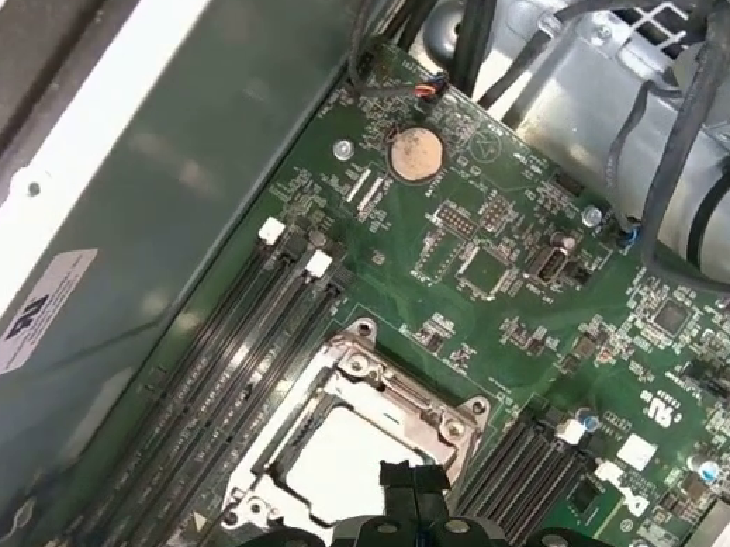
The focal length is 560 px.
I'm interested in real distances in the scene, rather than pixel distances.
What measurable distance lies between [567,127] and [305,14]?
13.7 centimetres

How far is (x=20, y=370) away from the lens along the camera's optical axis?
119 mm

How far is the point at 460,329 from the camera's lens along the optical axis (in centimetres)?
22.3

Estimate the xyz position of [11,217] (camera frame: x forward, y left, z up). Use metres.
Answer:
(0.069, 0.043, 0.007)

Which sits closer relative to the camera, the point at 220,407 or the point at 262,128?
the point at 262,128

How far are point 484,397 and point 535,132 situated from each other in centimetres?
11.2

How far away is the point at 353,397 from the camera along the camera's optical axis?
0.712ft

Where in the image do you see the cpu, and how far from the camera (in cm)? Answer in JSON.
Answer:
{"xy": [338, 460], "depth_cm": 21.8}

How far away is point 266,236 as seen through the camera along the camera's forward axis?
7.89 inches

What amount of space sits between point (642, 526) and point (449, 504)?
8.5cm

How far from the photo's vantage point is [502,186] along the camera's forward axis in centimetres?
21.9

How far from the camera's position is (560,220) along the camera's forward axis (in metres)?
0.220

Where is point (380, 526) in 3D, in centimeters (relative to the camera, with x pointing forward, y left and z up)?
(11.3, -0.3, -5.2)

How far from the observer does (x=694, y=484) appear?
0.741 ft

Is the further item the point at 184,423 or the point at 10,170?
the point at 184,423

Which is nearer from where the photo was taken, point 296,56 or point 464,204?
point 296,56

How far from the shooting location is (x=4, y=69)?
0.066m

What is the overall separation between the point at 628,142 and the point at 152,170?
7.78 inches
